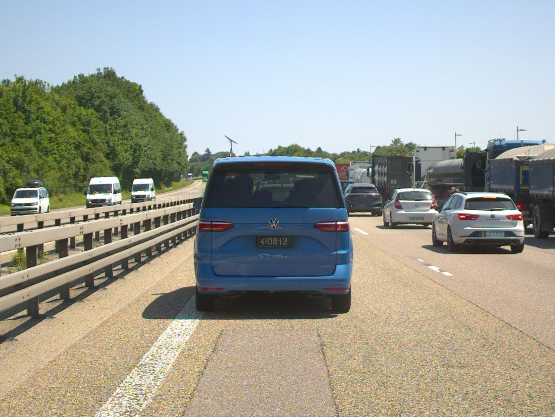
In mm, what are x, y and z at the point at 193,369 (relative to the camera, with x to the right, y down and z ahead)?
(-694, 1325, 9840)

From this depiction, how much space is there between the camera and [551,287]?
59.5 ft

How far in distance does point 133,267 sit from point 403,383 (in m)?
12.9

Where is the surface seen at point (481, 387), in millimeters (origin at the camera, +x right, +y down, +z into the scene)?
(1565, 1362, 9136)

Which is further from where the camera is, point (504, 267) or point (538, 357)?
point (504, 267)

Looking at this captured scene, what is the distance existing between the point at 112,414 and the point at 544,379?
3541 mm

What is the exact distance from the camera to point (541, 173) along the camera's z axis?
120 ft

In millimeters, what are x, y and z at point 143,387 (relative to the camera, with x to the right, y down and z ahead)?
(-1013, 1349, 9021)

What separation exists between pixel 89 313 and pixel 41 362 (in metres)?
3.99

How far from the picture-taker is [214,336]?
39.8 feet

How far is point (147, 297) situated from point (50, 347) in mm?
5058

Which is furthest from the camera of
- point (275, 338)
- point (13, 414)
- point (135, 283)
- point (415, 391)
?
point (135, 283)

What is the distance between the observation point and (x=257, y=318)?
13.8m

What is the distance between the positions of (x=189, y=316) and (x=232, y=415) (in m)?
5.94

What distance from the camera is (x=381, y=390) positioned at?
8915 millimetres

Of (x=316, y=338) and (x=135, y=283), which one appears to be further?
(x=135, y=283)

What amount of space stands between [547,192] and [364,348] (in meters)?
25.4

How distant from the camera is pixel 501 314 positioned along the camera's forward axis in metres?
14.4

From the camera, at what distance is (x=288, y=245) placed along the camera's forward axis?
13478 mm

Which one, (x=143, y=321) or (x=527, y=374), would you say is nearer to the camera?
(x=527, y=374)

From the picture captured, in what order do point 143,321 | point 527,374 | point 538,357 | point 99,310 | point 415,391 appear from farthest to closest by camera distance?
1. point 99,310
2. point 143,321
3. point 538,357
4. point 527,374
5. point 415,391

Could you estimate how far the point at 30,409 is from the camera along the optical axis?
26.6ft

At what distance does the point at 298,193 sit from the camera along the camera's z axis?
13388 mm
